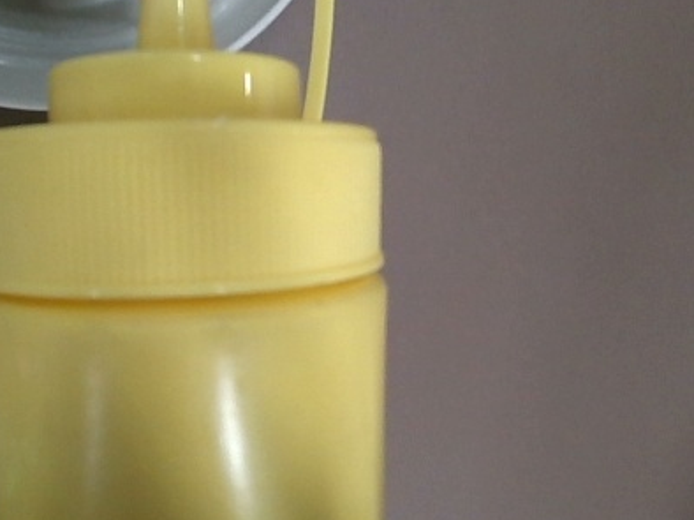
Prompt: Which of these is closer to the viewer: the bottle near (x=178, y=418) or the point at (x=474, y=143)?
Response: bottle near (x=178, y=418)

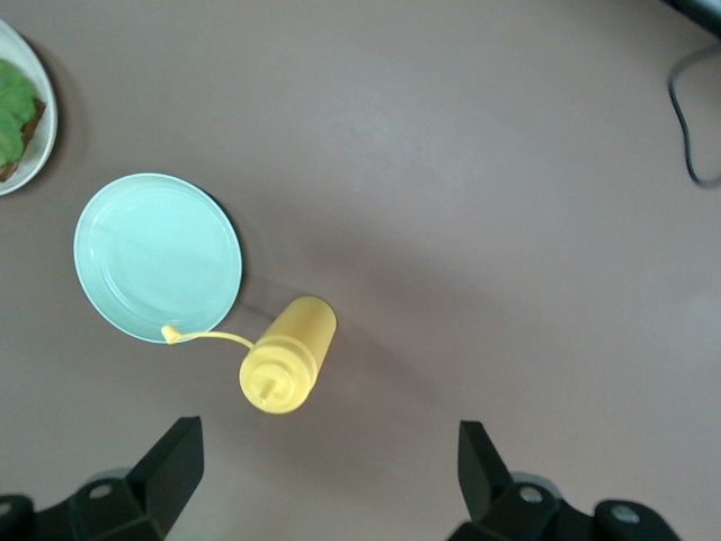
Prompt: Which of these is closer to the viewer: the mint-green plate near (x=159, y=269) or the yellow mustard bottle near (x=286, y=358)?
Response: yellow mustard bottle

